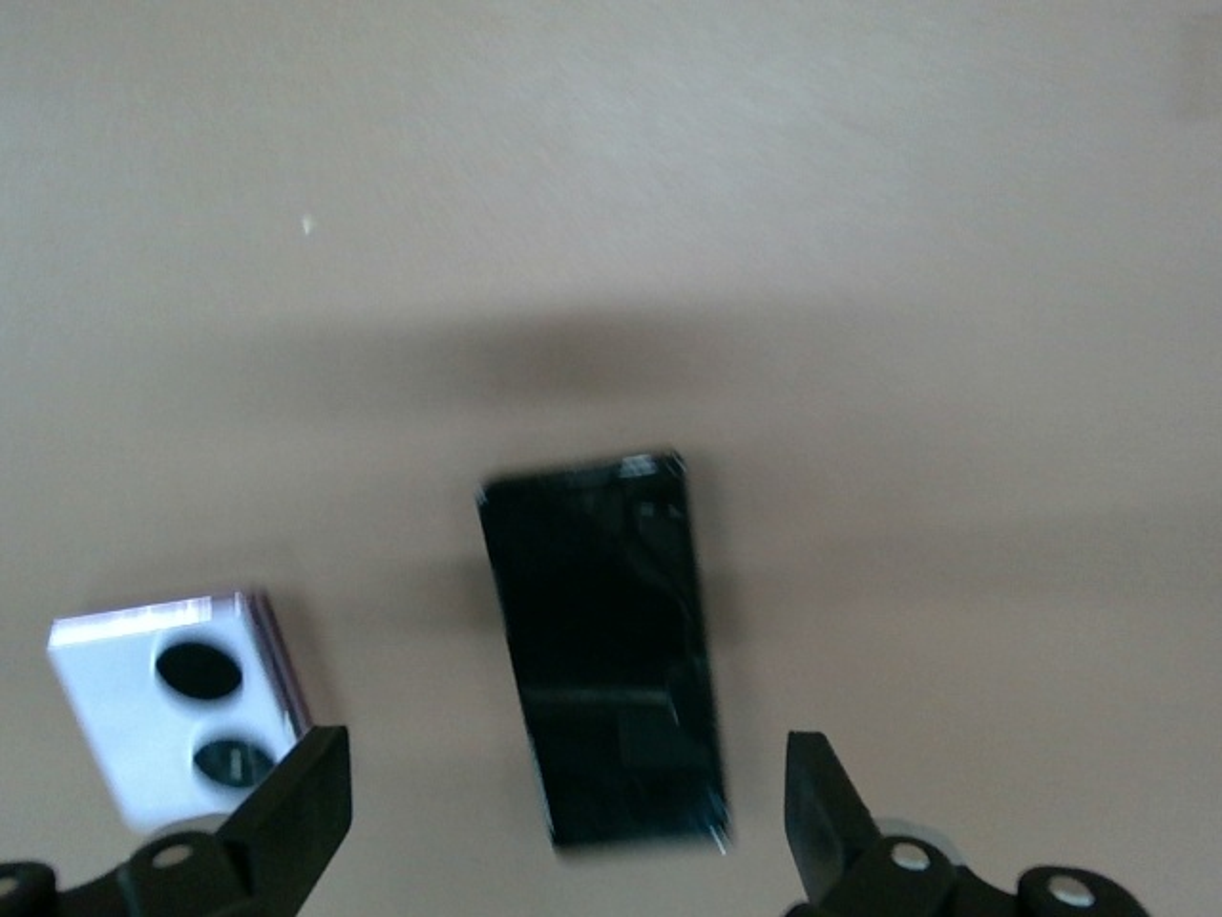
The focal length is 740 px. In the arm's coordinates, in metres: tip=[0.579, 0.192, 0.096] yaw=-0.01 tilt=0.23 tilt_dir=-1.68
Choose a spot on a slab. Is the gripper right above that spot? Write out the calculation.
Slab: at (608, 652)
Spot straight below the gripper: (592, 561)
Error right in the picture ~ 0.004 m
Error up in the picture ~ -0.035 m
Picture right, in the arm's axes = (cos(yaw), sin(yaw)) = (cos(-0.01), sin(-0.01)) = (1.000, -0.010)
Picture up, in the arm's axes = (-sin(yaw), cos(yaw)) = (0.010, 1.000)
Move = error right * picture right + error up * picture up = 0.004 * (1.000, -0.010) + (-0.035) * (0.010, 1.000) = (0.004, -0.035) m
Goal = tip + move = (0.579, 0.192) + (0.004, -0.035) = (0.583, 0.157) m
Distance to move = sqrt(0.004**2 + (-0.035)**2) = 0.035 m
Lined up (within 0.02 m)? 0.035 >= 0.02, so no
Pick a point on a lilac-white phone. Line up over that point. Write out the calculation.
Lilac-white phone: at (174, 705)
Spot straight below the gripper: (592, 561)
Error right in the picture ~ -0.151 m
Error up in the picture ~ -0.053 m
Picture right, in the arm's axes = (cos(yaw), sin(yaw)) = (cos(-0.01), sin(-0.01)) = (1.000, -0.010)
Picture up, in the arm's axes = (-sin(yaw), cos(yaw)) = (0.010, 1.000)
Move = error right * picture right + error up * picture up = -0.151 * (1.000, -0.010) + (-0.053) * (0.010, 1.000) = (-0.152, -0.051) m
Goal = tip + move = (0.579, 0.192) + (-0.152, -0.051) = (0.427, 0.141) m
Distance to move = sqrt((-0.152)**2 + (-0.051)**2) = 0.160 m
Lined up to begin with (within 0.02 m)? 0.160 >= 0.02, so no
